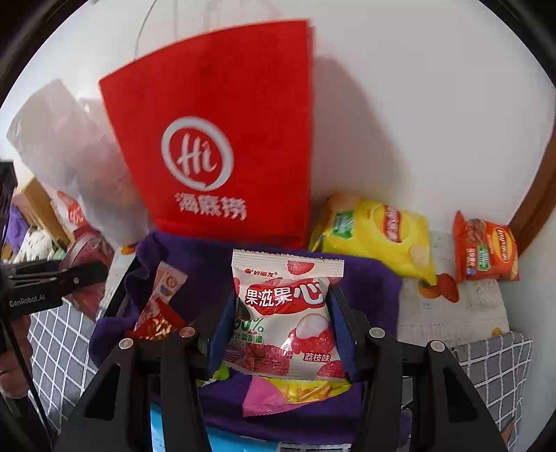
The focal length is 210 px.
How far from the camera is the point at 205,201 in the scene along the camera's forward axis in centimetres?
23.4

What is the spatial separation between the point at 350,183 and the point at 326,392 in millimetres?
277

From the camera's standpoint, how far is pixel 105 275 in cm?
14.7

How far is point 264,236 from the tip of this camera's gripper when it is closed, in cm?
13.2

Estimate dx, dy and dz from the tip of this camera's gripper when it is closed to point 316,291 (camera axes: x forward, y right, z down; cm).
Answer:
(-2.0, 1.7, -0.7)

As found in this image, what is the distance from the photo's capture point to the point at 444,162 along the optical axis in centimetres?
24.1

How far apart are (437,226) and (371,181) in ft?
0.556

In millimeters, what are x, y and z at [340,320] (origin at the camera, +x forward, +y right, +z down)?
(90, 26, 38)

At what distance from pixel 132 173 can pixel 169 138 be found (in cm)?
9.3

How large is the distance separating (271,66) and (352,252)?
0.720 ft

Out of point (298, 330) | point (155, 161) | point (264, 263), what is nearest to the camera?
point (298, 330)

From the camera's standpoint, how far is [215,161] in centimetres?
19.0

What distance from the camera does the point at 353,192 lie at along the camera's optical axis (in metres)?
0.316

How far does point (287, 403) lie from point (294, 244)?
0.177m

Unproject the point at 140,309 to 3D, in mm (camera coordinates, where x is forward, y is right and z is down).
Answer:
(218, -181, 94)

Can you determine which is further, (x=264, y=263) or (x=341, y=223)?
(x=341, y=223)

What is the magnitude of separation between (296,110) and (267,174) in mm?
68

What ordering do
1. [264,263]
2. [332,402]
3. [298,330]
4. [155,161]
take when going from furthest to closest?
[155,161]
[332,402]
[264,263]
[298,330]

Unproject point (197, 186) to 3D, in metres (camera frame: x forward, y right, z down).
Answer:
(0.220, -0.095, -0.055)

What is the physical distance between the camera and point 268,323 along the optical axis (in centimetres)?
9.8

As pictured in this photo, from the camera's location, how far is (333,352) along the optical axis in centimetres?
9.1

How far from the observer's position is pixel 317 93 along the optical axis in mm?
220

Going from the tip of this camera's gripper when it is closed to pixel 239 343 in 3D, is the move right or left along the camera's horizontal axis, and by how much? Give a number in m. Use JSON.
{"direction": "left", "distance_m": 0.022}

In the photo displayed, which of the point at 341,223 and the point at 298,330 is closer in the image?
the point at 298,330

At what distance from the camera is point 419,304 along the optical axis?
23.6 cm

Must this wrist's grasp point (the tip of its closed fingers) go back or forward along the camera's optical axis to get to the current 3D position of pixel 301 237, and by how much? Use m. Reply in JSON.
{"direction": "forward", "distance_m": 0.120}

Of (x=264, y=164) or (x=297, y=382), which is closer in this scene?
(x=297, y=382)
